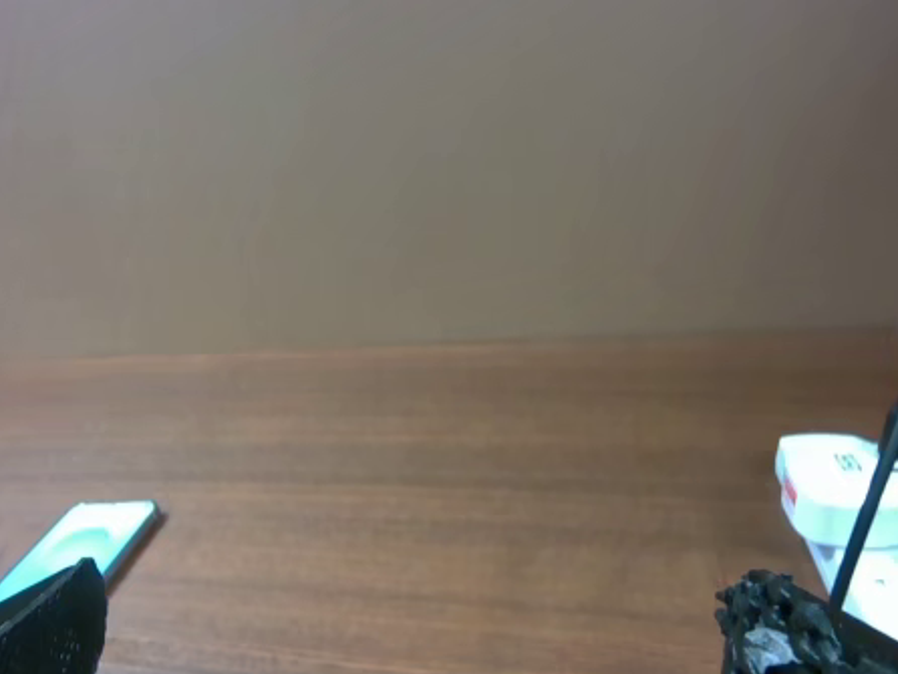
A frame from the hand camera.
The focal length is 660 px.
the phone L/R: left
